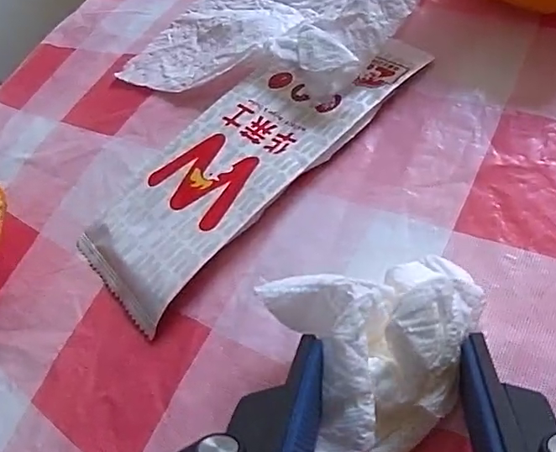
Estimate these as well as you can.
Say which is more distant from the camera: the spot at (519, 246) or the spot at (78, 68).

the spot at (78, 68)

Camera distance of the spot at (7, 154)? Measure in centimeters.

around 26.6 centimeters

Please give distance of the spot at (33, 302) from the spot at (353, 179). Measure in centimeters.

around 13.5 centimeters

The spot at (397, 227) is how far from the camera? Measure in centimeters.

around 15.5 centimeters

